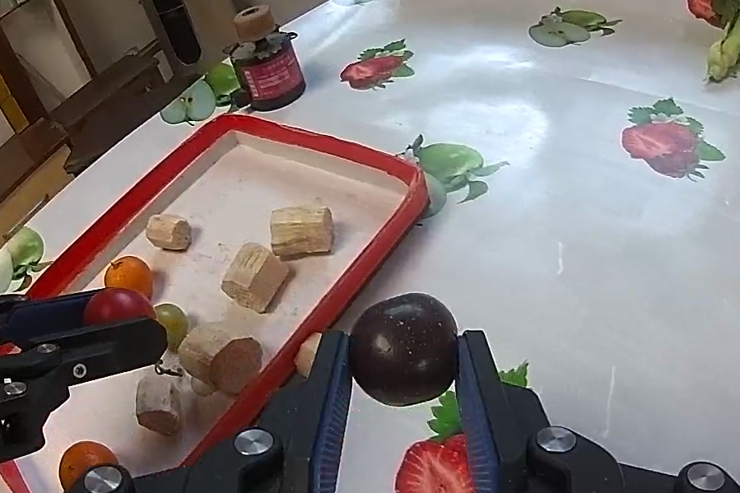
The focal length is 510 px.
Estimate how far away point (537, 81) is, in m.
0.40
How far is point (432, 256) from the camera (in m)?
0.29
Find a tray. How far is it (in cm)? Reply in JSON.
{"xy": [242, 166], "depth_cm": 38.8}
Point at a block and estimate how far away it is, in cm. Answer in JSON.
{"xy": [255, 274], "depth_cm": 27.2}
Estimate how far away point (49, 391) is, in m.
0.12
